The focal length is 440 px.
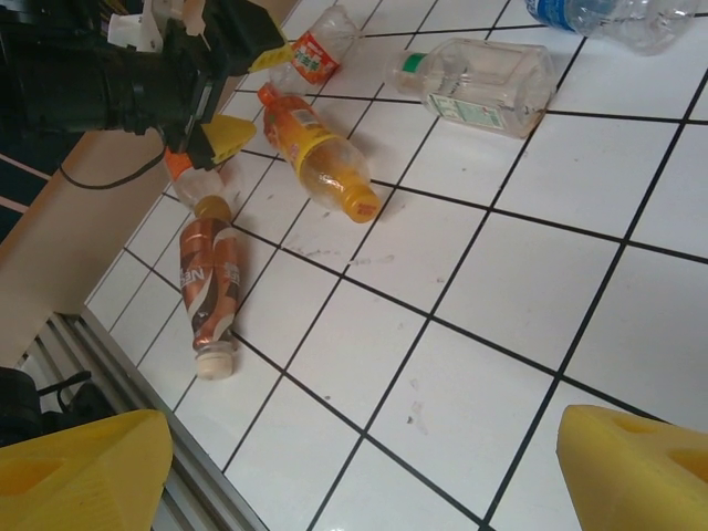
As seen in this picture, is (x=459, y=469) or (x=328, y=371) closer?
(x=459, y=469)

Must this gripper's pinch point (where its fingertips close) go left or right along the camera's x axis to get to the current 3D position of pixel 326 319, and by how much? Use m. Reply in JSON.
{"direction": "left", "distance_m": 0.026}

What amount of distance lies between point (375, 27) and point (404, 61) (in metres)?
0.19

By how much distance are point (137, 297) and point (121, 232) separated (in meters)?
0.19

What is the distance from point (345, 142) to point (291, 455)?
0.28 metres

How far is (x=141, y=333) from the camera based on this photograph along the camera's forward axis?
527mm

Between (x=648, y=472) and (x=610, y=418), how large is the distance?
16 millimetres

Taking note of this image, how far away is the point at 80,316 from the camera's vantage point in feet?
2.06

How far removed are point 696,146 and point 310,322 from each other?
1.037ft

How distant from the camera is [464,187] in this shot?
374 millimetres

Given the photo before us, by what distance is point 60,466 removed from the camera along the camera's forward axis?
2.64 inches

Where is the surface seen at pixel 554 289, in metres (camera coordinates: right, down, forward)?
(0.137, 0.013, 0.295)

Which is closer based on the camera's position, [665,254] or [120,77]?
[665,254]

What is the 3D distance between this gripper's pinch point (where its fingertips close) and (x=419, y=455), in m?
0.22

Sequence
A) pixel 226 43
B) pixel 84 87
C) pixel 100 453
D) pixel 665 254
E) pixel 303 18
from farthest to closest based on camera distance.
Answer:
pixel 303 18 > pixel 226 43 > pixel 84 87 > pixel 665 254 > pixel 100 453

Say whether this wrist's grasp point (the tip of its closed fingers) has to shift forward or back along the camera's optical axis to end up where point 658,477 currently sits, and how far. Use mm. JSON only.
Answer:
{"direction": "back", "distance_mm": 30}

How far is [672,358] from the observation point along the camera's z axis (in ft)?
0.80

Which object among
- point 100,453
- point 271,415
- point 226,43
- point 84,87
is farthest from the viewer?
point 271,415

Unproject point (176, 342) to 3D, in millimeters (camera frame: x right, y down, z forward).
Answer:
(-197, 80, 484)

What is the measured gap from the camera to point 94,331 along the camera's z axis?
1.924 ft

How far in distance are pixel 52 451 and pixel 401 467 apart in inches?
10.25

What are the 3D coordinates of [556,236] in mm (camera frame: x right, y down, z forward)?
(146, -24, 312)

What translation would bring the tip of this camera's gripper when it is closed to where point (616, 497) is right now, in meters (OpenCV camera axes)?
(0.043, 0.004, -0.020)

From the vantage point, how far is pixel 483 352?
0.989 feet

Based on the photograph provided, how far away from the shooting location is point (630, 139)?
0.32 m

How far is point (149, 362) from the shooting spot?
0.49 m

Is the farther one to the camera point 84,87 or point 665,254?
point 84,87
